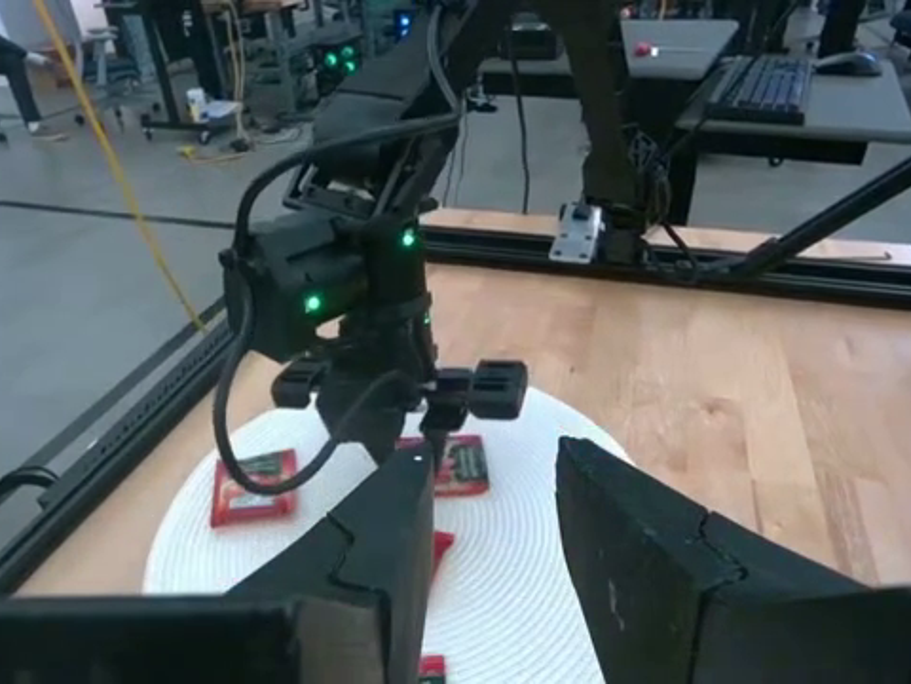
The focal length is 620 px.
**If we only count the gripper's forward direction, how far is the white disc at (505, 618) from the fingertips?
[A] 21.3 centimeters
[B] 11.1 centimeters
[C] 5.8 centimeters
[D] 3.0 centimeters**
A

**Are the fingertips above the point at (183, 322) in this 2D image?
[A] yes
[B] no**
B

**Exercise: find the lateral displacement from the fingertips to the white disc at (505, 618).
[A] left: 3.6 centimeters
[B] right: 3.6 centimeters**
B

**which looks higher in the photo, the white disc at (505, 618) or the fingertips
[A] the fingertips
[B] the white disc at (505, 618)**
A

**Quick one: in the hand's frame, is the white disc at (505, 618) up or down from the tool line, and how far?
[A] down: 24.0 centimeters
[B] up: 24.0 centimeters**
A

